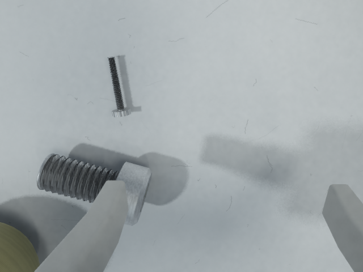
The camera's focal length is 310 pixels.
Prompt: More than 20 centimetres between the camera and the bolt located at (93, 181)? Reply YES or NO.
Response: NO

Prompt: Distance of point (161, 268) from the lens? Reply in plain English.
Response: Point (161, 268) sits about 19.7 centimetres away.

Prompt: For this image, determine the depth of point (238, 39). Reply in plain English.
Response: Point (238, 39) sits about 15.2 centimetres away.

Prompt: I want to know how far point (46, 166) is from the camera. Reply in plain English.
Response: Somewhere near 15.7 centimetres.

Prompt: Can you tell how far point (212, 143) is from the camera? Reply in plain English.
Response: Roughly 16.9 centimetres from the viewpoint.

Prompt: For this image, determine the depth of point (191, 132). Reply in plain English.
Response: Its depth is about 16.8 centimetres.

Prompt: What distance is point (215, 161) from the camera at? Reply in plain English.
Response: It's 17.2 centimetres away.

